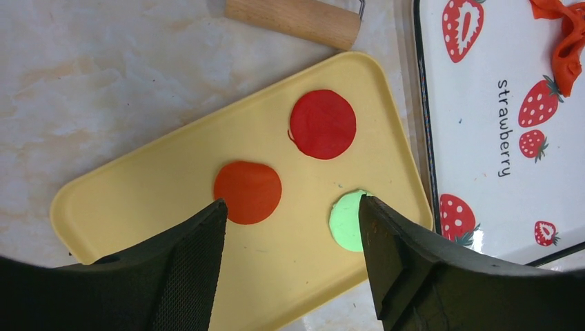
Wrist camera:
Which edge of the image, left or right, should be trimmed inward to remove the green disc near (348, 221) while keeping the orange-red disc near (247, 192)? right
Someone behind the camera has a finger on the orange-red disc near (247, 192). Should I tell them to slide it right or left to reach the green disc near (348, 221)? right
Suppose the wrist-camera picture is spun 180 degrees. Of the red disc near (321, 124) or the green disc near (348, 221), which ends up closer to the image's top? the green disc
